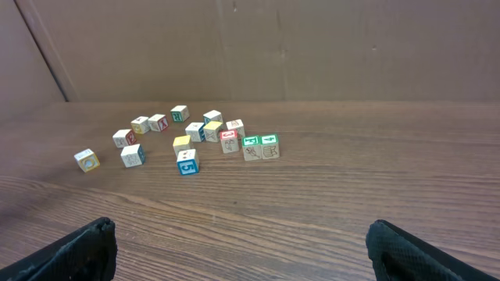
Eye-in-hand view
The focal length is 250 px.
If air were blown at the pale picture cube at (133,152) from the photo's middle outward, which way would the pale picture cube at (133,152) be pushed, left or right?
left
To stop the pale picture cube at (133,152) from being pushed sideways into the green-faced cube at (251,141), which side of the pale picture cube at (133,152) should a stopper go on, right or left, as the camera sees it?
right
